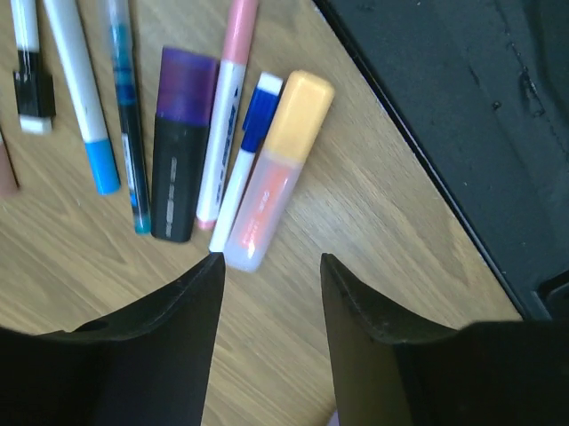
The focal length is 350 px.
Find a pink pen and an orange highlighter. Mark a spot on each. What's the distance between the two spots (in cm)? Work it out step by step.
Pink pen: pixel (236, 48), depth: about 16.7 cm
Orange highlighter: pixel (307, 97), depth: about 16.6 cm
Gap in the image plane: about 4.2 cm
Depth gap = 16.7 - 16.6 = 0.1 cm
Straight-line distance = sqrt(gap in the image plane^2 + depth gap^2) = sqrt(4.2^2 + 0.1^2) = 4.2 cm
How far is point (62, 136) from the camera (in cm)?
19.2
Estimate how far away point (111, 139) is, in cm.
19.3
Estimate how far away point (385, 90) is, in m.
0.182
